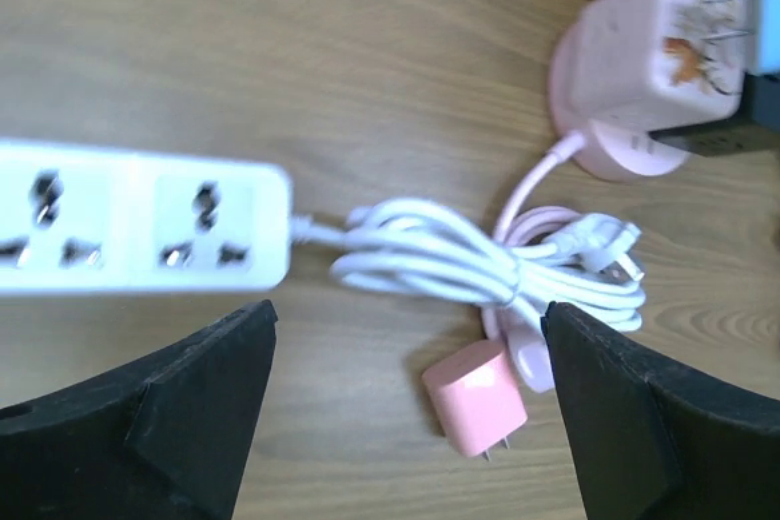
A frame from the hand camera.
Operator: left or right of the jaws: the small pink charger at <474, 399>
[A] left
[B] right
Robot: B
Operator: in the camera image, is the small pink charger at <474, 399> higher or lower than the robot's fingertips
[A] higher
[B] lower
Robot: B
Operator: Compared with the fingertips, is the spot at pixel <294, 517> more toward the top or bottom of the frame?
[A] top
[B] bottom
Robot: B
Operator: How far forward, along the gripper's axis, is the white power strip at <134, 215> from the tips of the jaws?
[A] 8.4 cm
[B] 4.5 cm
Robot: B
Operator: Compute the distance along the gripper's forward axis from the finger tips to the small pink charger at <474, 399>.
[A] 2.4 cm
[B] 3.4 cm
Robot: A
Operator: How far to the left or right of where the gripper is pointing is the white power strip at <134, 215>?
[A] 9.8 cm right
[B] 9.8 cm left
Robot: B
